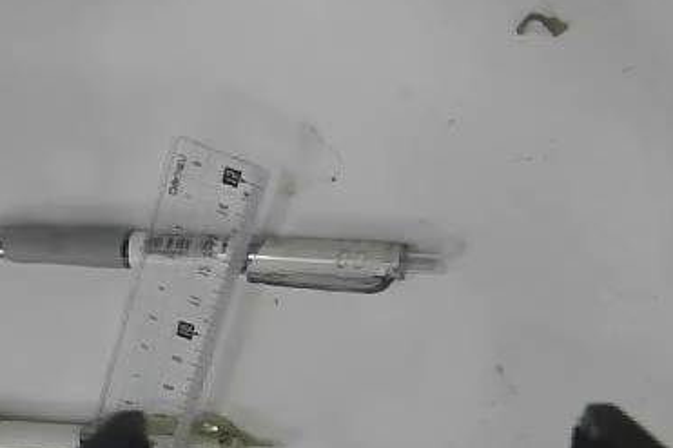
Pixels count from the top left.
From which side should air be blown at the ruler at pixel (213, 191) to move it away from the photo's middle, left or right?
right
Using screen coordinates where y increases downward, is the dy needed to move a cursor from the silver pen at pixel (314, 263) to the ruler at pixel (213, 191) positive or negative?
negative
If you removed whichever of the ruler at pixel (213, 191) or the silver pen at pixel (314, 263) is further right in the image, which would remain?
the ruler
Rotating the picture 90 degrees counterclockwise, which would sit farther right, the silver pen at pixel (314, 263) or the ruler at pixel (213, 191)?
the silver pen
